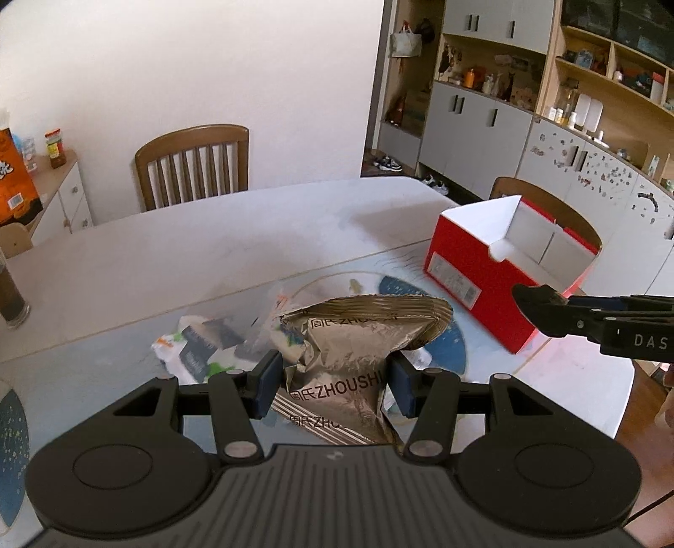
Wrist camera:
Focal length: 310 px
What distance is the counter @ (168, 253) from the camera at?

It's 47.3 centimeters away.

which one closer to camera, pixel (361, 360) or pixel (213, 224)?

Pixel (361, 360) is nearer the lens.

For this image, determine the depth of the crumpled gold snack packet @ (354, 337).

It's roughly 14.3 centimeters from the lens.

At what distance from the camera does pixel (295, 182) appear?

About 141.3 centimeters.

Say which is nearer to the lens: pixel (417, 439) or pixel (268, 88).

Pixel (417, 439) is nearer.

